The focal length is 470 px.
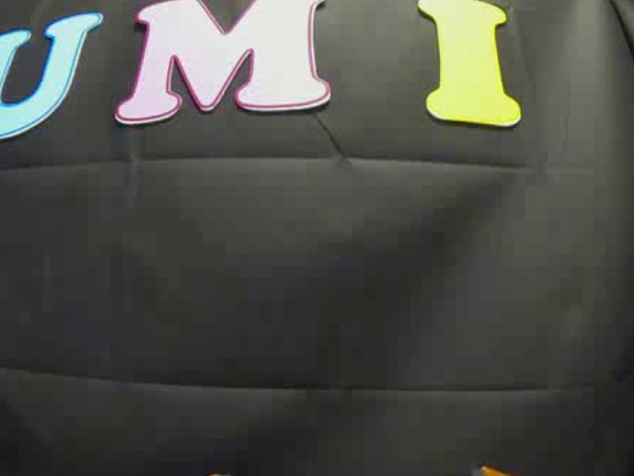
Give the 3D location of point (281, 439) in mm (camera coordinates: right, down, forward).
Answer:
(-58, 339, 637)

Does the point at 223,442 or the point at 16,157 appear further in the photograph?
the point at 16,157

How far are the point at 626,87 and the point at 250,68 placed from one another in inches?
28.05

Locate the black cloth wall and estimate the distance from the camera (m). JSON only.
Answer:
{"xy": [283, 324], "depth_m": 0.674}

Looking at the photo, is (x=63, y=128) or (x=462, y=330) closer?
(x=462, y=330)

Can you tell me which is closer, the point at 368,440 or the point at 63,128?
the point at 368,440

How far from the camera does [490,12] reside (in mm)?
780

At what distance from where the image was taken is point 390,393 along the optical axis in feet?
2.14

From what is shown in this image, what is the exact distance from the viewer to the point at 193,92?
75.5 centimetres

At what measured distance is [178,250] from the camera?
69.8 centimetres

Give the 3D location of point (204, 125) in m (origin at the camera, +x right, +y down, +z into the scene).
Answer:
(-0.185, -0.213, 0.741)

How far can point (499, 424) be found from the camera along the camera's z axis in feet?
2.10

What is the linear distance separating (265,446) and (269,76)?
2.224ft

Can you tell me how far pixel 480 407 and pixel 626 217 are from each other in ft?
1.50

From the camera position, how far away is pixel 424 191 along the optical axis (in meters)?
0.71

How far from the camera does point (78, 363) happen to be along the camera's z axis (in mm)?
657

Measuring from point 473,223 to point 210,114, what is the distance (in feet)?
1.54

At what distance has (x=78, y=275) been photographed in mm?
690
